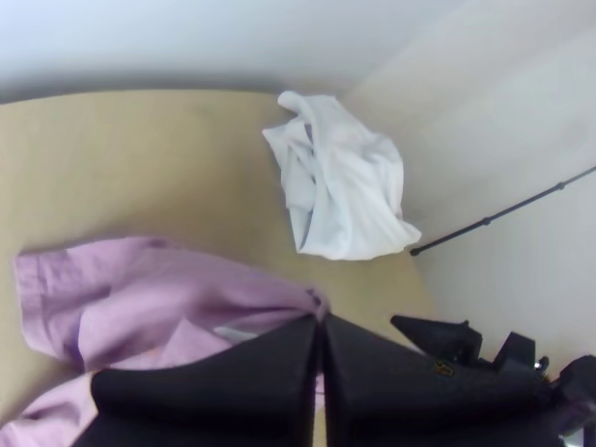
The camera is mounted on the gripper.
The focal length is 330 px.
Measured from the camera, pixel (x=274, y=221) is 41.2 centimetres away.
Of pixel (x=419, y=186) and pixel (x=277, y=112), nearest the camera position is pixel (x=277, y=112).
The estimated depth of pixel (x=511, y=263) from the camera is 127.9 centimetres.
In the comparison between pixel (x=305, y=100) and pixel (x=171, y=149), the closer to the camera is pixel (x=171, y=149).
